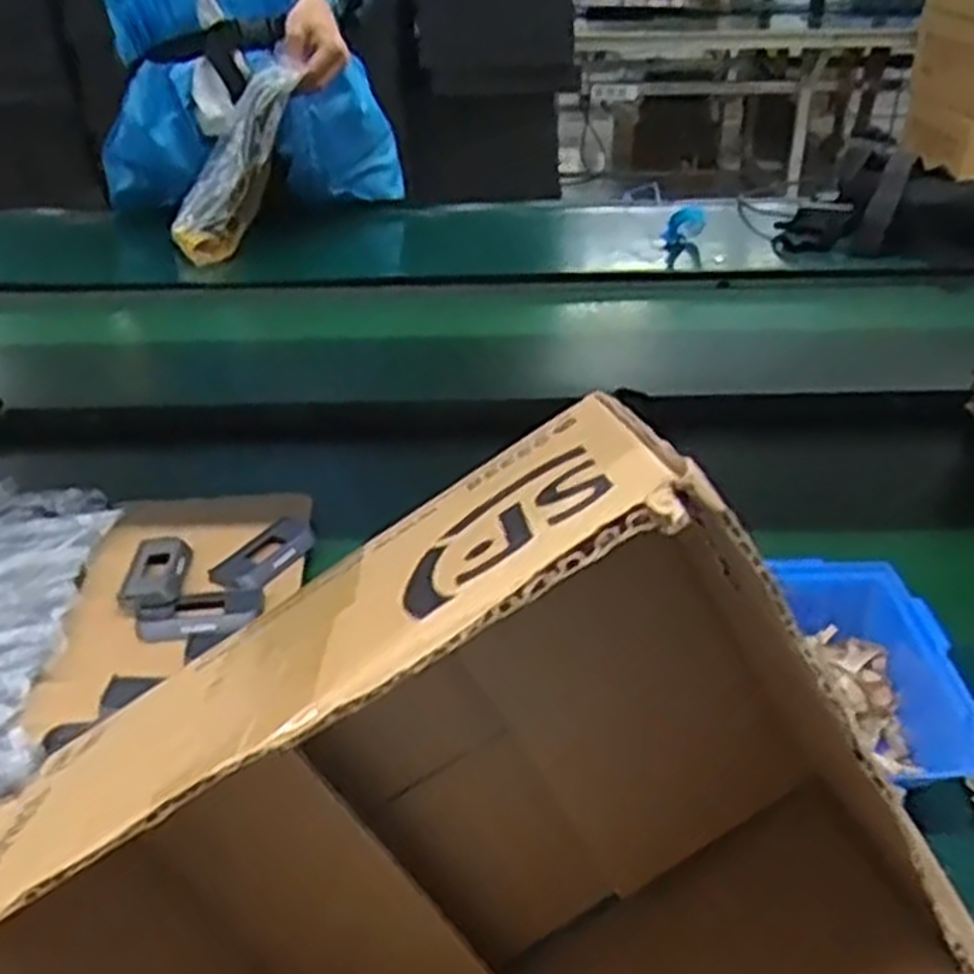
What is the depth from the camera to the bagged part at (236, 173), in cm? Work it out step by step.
Edge pixels: (299, 63), (190, 261)
True span across the view ≈ 28.7 cm
Span in the image = √((299 − 190)² + (261 − 63)²) = 226 px
Focal length ≈ 1000 px
Depth = focal length × true span / span in the image = 1000 × 28.7 / 226 = 127.0 cm
